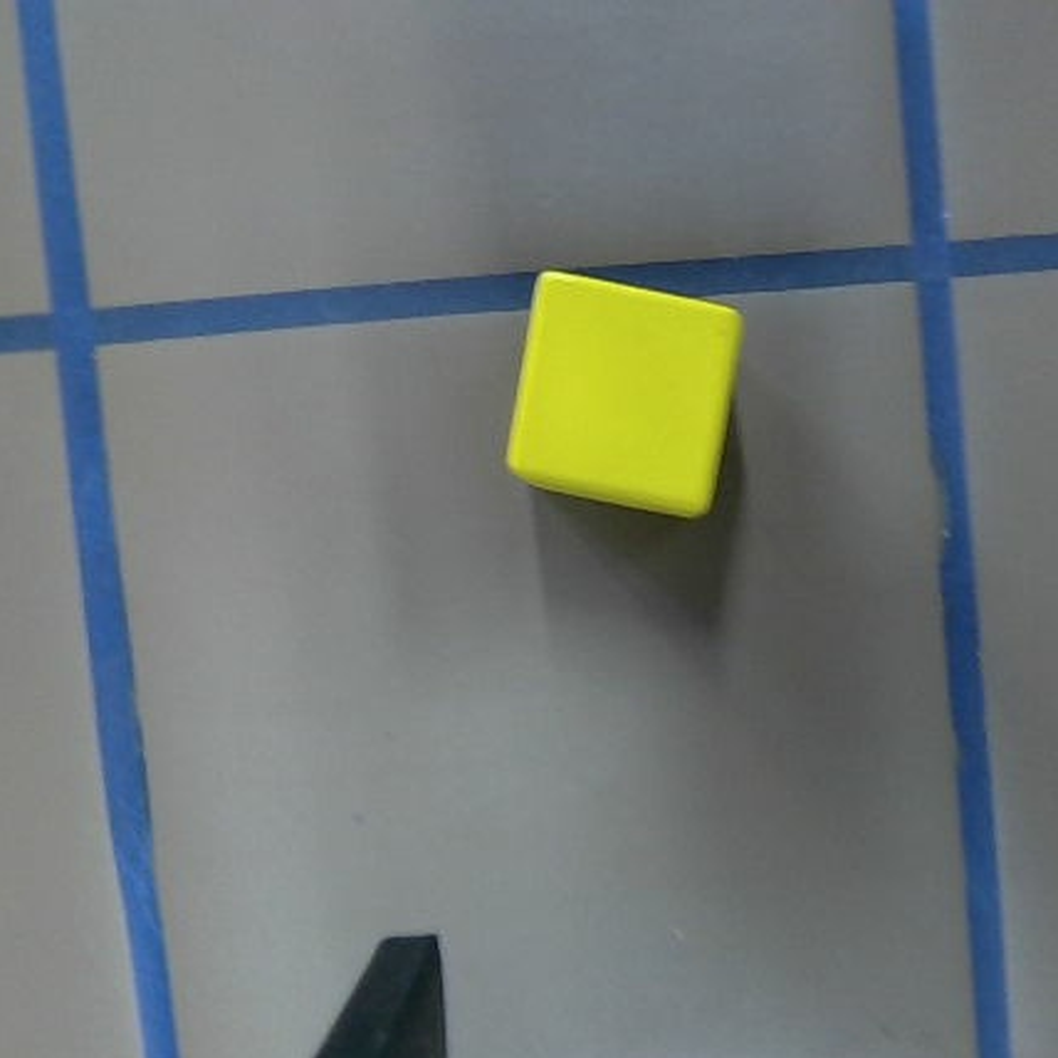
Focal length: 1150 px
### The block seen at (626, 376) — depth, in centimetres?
26.9

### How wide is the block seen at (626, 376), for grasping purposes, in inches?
1.9

